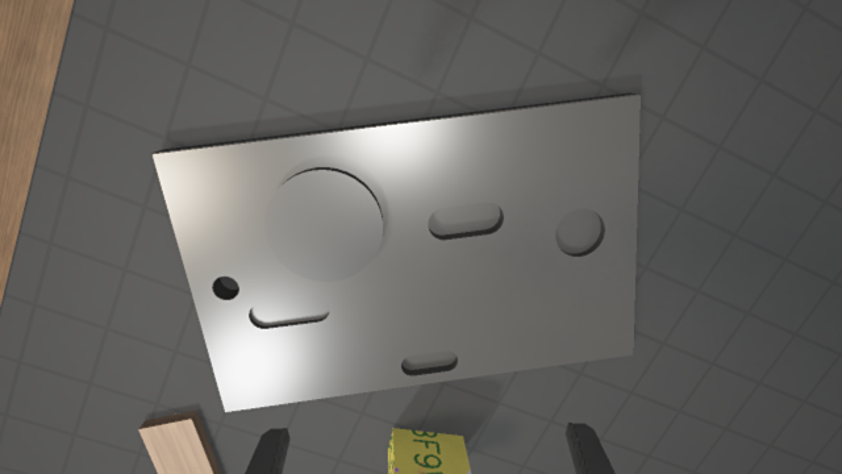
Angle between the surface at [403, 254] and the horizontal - 0°
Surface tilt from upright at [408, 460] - 0°
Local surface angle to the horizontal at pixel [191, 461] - 0°
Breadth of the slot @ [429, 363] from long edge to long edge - 0.01 meters
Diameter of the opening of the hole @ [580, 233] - 0.02 meters
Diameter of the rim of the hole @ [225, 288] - 0.01 meters
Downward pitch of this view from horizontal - 72°
